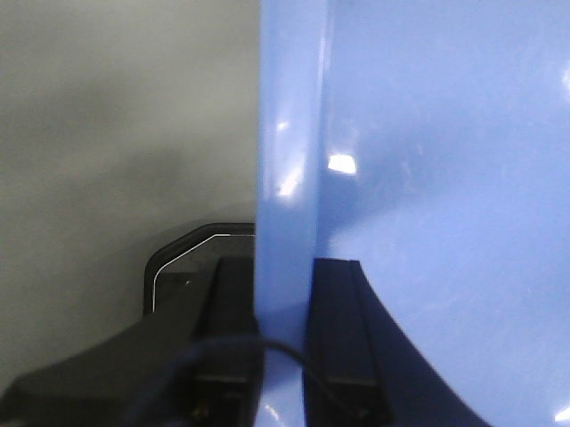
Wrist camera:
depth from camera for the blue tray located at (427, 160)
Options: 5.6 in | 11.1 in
5.6 in

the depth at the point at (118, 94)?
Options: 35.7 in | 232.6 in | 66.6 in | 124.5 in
35.7 in

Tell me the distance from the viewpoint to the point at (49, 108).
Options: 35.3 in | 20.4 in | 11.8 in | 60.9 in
35.3 in

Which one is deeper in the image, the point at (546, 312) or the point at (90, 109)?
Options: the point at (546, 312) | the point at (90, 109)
the point at (90, 109)

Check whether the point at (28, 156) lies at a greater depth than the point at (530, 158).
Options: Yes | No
Yes

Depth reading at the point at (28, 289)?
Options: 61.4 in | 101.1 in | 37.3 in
37.3 in

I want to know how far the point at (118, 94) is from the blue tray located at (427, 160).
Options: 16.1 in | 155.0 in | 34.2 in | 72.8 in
34.2 in

